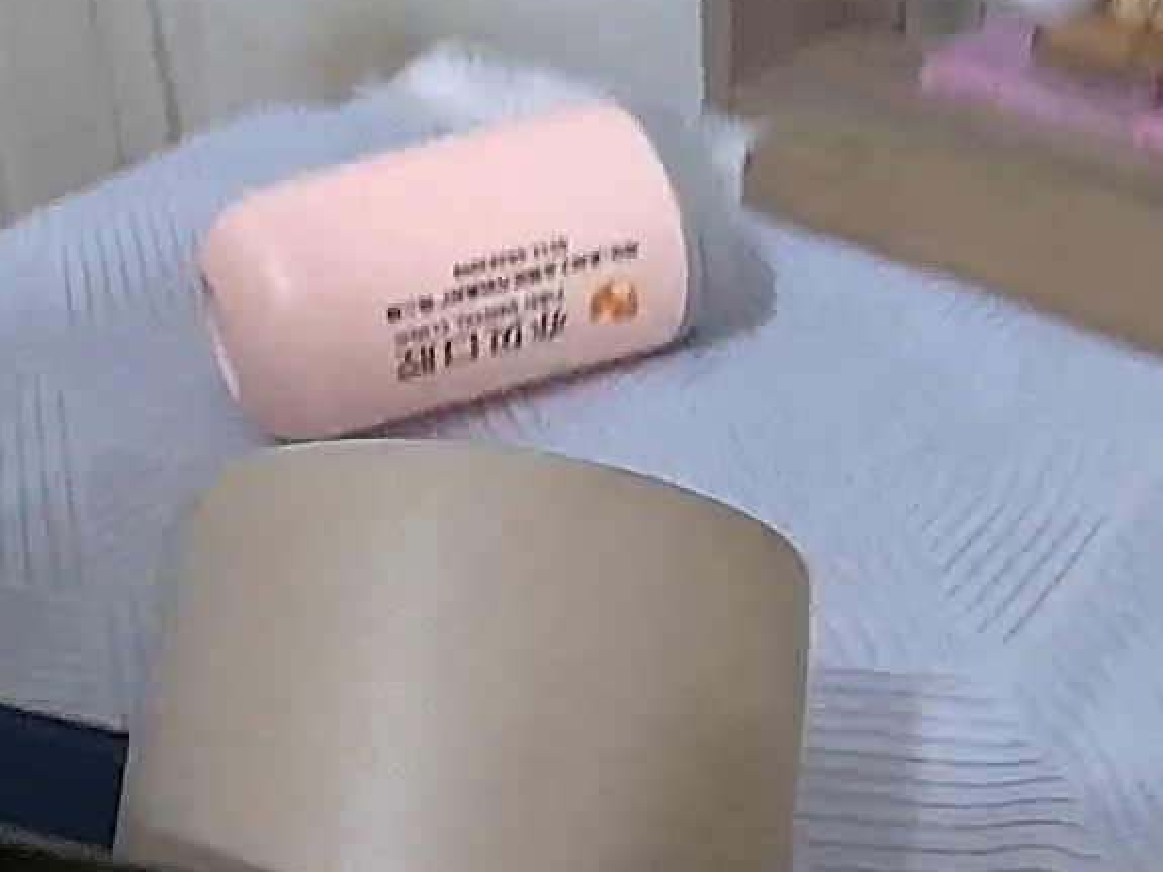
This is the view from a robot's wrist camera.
Q1. How wide does the hand have to open to take the pink bottle, in centimeters?
A1. 5.9 cm

Q2. Looking at this photo, what's the depth of the pink bottle, in centimeters?
A2. 31.5 cm

Q3. wondering how long the pink bottle is
[centimeters]
A3. 11.2 cm

